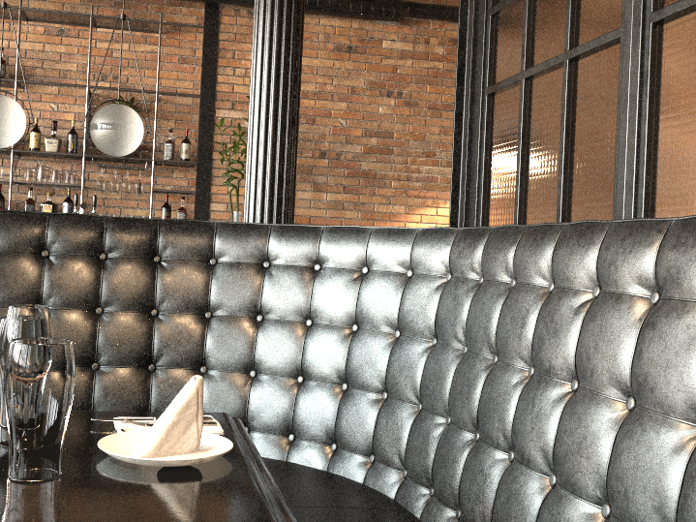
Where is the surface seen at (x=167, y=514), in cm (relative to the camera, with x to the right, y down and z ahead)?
(-24, 34, 116)

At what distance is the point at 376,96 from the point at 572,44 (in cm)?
495

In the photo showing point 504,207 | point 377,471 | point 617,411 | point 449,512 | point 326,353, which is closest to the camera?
point 617,411

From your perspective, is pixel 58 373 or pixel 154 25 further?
pixel 154 25

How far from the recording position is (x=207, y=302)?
274 cm

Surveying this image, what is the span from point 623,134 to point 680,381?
1193 mm

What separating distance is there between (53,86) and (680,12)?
622 centimetres

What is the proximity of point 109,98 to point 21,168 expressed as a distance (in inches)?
38.0

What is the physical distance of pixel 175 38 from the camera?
750 cm

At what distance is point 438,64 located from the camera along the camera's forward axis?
7.65m

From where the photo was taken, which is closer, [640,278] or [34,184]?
[640,278]

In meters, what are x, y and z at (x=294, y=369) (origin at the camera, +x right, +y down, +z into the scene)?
(-0.16, 0.33, 2.62)

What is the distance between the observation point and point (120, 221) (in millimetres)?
2755

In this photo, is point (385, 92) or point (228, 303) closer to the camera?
point (228, 303)

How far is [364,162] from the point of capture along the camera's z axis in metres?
7.52

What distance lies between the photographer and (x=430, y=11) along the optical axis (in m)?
7.38

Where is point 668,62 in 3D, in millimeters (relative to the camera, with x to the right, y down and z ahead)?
(802, -498, 2173)

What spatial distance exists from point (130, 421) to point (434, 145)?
6.24 m

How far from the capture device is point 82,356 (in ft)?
8.67

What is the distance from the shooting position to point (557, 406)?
62.5 inches

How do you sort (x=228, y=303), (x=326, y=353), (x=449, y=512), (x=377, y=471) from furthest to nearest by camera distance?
(x=228, y=303), (x=326, y=353), (x=377, y=471), (x=449, y=512)

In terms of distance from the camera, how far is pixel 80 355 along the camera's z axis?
8.66 ft

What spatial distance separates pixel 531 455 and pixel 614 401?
0.83 feet
